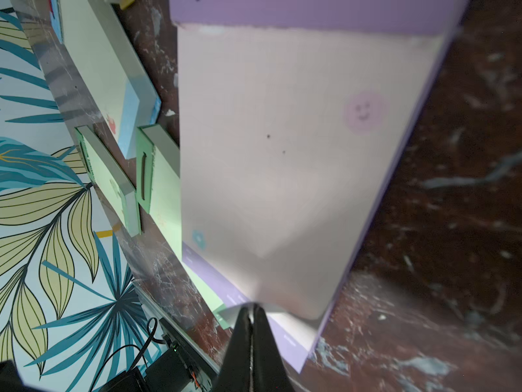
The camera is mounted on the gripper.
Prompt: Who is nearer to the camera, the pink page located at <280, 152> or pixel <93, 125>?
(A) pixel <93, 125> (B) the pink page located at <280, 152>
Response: B

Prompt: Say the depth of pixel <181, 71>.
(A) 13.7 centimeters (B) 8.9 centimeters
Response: B

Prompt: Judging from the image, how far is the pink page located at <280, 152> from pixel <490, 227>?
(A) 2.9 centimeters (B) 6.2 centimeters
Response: B

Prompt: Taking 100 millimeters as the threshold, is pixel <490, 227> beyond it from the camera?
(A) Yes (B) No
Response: B

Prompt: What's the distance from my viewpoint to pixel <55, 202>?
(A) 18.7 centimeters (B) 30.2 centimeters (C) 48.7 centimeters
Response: C

